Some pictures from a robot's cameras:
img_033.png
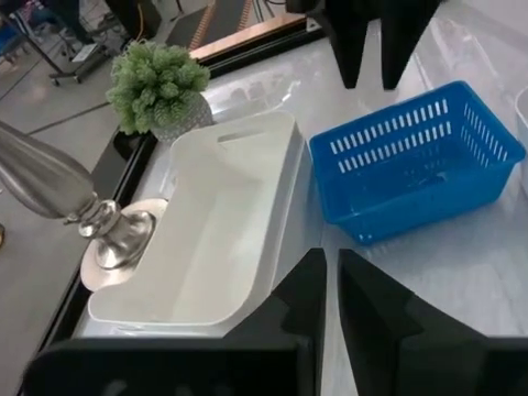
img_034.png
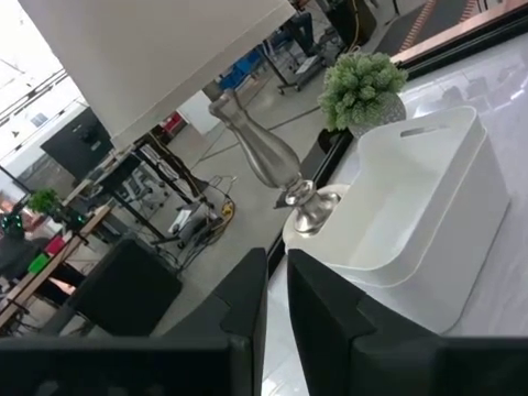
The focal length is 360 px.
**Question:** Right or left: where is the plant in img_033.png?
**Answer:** left

